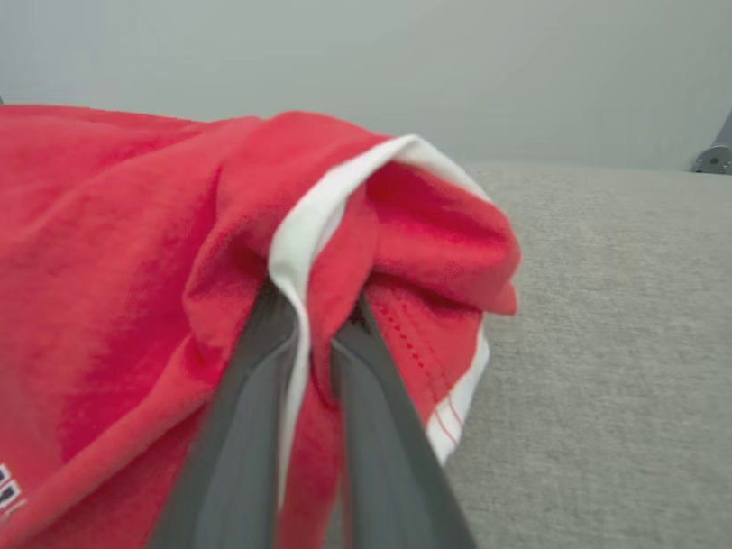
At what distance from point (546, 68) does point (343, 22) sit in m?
0.229

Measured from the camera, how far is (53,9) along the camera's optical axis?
47.3cm

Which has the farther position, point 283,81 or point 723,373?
point 283,81

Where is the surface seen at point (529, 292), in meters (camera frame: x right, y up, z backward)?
(0.067, -0.007, -0.199)

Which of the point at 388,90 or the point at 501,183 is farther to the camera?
the point at 388,90

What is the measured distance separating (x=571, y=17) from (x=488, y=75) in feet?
0.306

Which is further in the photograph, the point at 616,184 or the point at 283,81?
the point at 283,81

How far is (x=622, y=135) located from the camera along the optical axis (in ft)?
1.822

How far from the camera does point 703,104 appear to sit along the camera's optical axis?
1.723 ft

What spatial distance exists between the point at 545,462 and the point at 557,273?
8.8cm

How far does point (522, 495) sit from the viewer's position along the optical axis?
14.1 cm

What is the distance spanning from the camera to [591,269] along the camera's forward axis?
0.692 feet

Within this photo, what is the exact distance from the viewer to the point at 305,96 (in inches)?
21.28

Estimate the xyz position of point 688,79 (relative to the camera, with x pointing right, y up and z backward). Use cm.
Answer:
(34.3, 20.9, -50.6)

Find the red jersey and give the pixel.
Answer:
[77, 251]

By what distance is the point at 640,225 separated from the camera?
239mm

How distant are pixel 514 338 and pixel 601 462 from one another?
0.048 meters

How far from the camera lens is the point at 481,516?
136 millimetres
